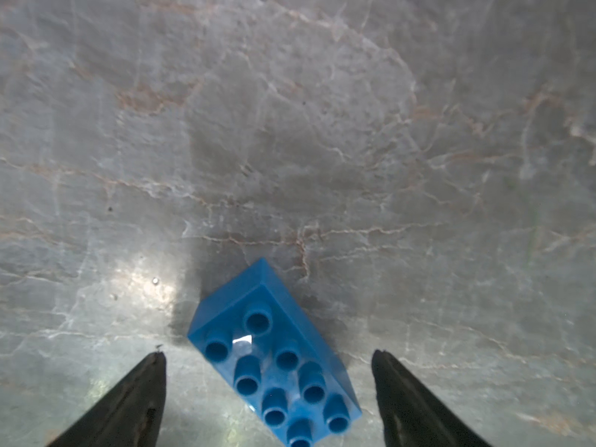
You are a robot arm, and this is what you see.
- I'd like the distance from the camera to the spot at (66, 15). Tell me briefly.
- Looks like 2.6 inches.
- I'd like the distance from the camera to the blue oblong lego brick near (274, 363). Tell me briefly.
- Looks like 3.3 inches.
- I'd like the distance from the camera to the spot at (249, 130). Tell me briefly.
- Looks like 3.2 inches.
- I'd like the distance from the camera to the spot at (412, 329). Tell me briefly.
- Looks like 4.4 inches.
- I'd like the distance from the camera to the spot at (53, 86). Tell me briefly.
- Looks like 2.8 inches.
